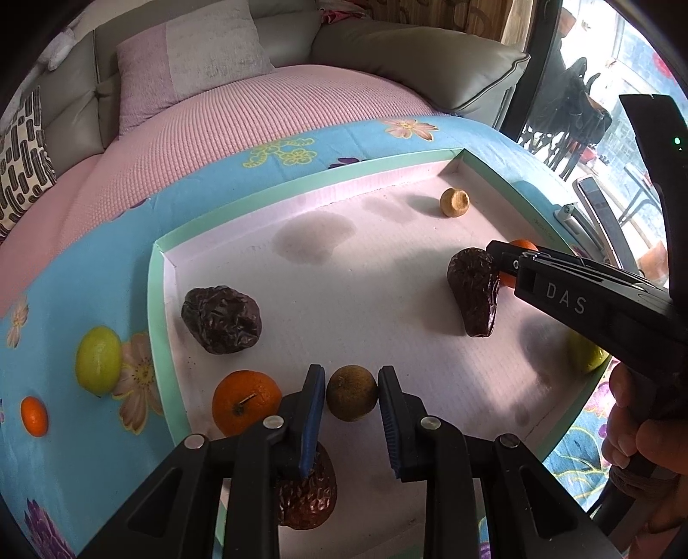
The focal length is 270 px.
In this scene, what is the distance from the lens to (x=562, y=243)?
167 mm

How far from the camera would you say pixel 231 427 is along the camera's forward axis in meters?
0.101

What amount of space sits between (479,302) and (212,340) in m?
0.147

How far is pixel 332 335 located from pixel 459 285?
8.1 centimetres

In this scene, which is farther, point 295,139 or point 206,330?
point 295,139

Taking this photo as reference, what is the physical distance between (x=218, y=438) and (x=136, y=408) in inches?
2.78

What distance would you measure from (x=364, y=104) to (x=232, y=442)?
459 mm

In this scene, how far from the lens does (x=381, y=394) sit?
4.22 inches

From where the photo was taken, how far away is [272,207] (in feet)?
0.594

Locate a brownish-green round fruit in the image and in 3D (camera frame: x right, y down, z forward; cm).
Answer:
(351,399), at (0.1, 4.2, 11.0)

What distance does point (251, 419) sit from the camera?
0.102 meters

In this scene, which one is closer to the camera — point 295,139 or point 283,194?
point 283,194

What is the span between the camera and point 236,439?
74mm

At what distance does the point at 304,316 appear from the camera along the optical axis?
157 millimetres

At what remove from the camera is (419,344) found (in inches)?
5.92

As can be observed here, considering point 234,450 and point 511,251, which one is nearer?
point 234,450

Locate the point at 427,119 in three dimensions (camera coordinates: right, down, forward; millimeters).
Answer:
(118, -277, 314)

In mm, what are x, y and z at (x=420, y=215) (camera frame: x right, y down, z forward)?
(59, -72, 202)
